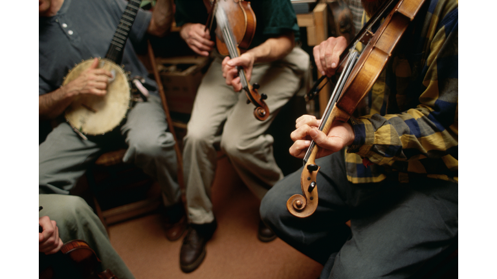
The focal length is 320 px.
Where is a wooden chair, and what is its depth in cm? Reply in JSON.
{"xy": [128, 175], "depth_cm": 140.9}
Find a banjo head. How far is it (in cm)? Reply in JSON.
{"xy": [99, 106], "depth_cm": 114.3}
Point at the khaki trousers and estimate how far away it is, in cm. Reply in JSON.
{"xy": [237, 130], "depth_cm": 112.7}
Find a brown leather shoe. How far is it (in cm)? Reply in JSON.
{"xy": [195, 246], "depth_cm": 118.7}
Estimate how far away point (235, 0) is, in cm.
98.3
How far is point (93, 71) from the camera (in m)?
1.11
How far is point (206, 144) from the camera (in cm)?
115.1
